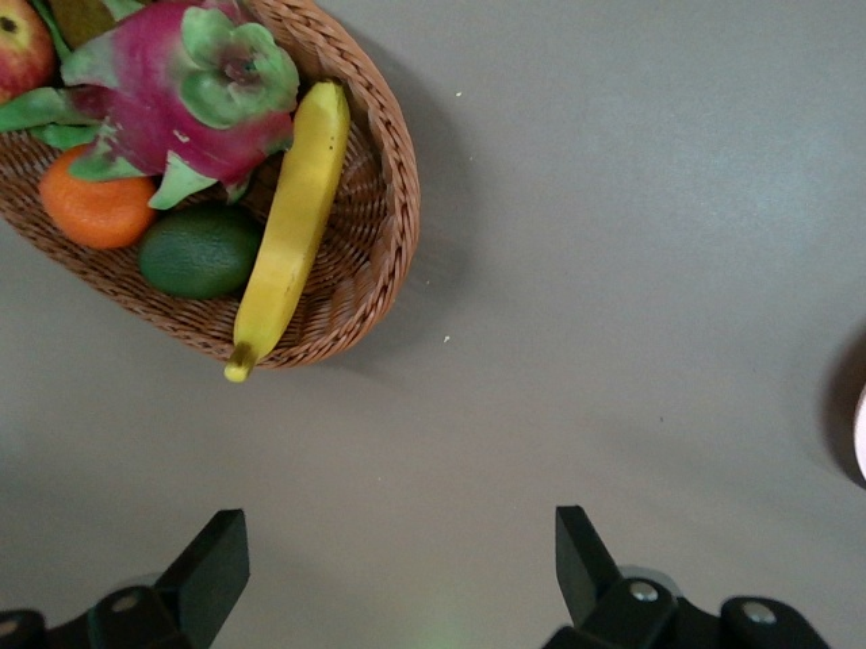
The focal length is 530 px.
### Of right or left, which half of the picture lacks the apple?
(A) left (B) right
(B)

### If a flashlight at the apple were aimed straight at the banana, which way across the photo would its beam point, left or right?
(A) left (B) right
(B)

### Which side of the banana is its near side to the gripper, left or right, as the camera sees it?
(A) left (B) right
(B)

